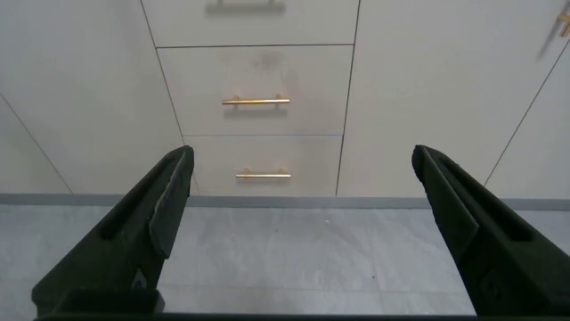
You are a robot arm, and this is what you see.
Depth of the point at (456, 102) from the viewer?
26.9 in
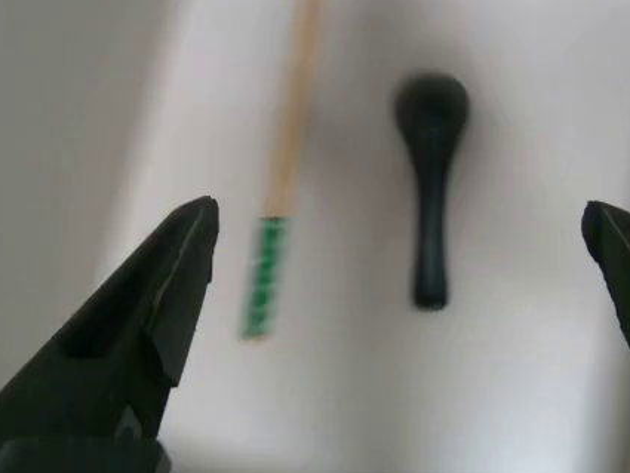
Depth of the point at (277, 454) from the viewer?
12.3 in
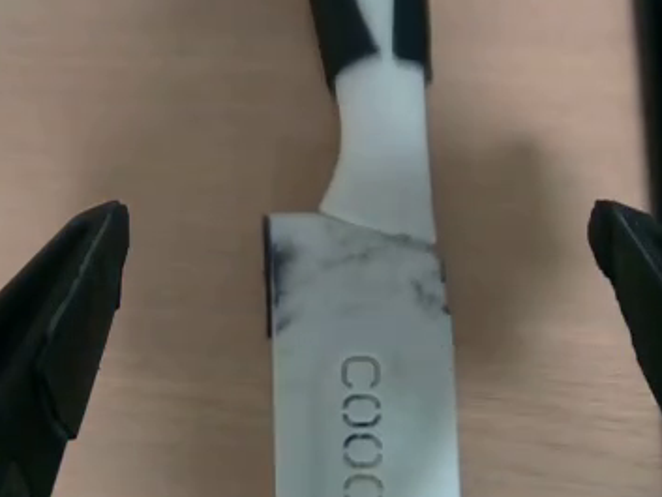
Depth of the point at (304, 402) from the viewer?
6.0 in
